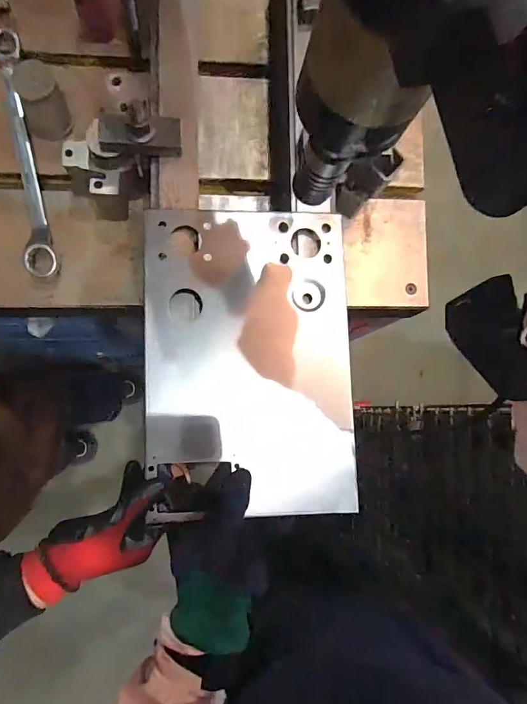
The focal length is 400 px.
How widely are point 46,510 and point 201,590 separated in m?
0.392

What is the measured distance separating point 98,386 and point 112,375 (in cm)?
3.0

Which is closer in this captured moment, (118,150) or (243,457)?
(243,457)

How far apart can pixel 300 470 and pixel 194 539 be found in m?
0.118

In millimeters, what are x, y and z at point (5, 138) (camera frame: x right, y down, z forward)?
(-323, -261, 509)

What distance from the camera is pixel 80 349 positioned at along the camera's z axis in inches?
24.76

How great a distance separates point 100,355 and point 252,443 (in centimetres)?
38.2

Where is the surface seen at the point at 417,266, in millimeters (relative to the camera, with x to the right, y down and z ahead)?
(197, -106, 550)

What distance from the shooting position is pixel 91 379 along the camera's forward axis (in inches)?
25.85

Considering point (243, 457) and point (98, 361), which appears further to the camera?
point (98, 361)

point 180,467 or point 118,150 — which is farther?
point 118,150

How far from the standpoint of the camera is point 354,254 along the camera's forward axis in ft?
1.768

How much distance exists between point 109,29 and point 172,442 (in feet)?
1.654

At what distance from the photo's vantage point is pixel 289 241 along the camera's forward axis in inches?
16.93

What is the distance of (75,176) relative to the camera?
446 millimetres

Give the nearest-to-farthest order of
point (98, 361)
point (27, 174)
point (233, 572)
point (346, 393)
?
point (233, 572), point (346, 393), point (27, 174), point (98, 361)

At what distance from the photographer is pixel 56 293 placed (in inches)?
18.63

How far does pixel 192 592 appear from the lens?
0.329 metres

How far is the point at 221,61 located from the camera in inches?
20.64

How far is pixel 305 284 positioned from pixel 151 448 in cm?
22.3

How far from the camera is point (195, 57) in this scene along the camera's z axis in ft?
1.683

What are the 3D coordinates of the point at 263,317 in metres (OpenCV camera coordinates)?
(-0.002, -0.032, 0.411)

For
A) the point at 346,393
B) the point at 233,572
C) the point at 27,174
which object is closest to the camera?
the point at 233,572
